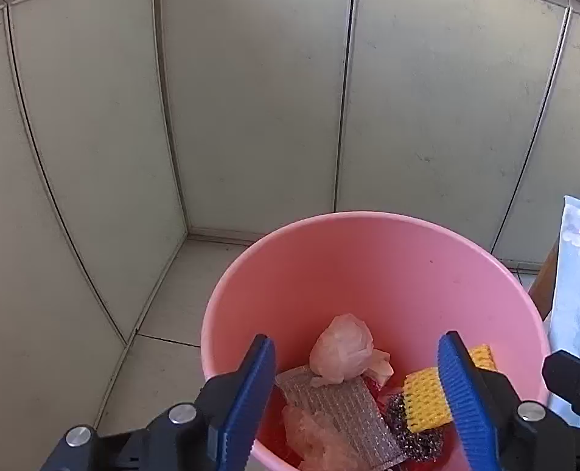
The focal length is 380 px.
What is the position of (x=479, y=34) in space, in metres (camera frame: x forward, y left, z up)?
(0.537, -0.319, 0.366)

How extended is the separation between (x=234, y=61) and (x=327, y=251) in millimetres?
525

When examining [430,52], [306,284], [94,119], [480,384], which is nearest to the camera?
[480,384]

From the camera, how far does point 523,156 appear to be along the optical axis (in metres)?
0.66

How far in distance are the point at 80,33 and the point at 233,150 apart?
16.96 inches

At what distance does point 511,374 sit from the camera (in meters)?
0.22

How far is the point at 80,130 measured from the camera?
0.51m

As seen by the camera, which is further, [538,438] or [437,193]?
[437,193]

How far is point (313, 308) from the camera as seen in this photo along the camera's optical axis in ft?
1.10

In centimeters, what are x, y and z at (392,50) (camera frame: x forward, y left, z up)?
(59.8, -17.1, 33.7)

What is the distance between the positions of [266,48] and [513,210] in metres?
0.64

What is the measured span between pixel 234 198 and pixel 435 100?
0.50 metres

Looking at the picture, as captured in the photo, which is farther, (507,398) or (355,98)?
(355,98)

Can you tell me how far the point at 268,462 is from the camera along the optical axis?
15.4cm

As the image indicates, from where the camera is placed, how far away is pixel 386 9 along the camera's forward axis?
1.814 ft

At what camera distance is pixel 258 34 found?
24.83 inches

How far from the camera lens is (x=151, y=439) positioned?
0.229 feet

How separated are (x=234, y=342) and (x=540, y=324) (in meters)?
0.21

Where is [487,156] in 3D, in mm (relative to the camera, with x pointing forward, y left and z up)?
(682, -401, 169)

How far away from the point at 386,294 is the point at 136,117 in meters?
0.58

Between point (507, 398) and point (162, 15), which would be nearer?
point (507, 398)

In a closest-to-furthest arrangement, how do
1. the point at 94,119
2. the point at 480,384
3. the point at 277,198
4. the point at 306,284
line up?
1. the point at 480,384
2. the point at 306,284
3. the point at 94,119
4. the point at 277,198

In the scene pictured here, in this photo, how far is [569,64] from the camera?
1.671 feet
